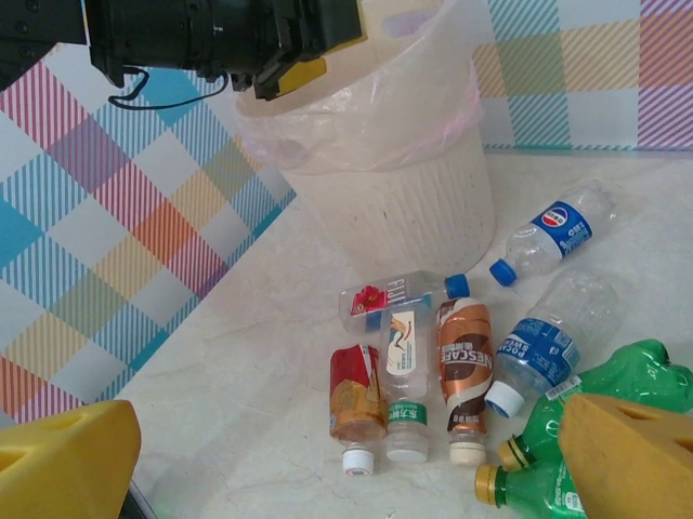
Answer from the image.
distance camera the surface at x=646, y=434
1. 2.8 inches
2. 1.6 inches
1
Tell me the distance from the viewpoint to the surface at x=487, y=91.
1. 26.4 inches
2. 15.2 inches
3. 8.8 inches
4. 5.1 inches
1
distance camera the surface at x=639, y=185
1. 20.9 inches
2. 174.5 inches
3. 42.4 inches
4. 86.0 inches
1
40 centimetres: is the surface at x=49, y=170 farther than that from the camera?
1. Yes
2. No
1
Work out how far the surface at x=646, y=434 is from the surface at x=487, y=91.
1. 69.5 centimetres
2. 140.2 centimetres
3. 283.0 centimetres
1
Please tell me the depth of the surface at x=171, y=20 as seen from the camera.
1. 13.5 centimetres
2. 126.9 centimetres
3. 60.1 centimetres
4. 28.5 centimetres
4
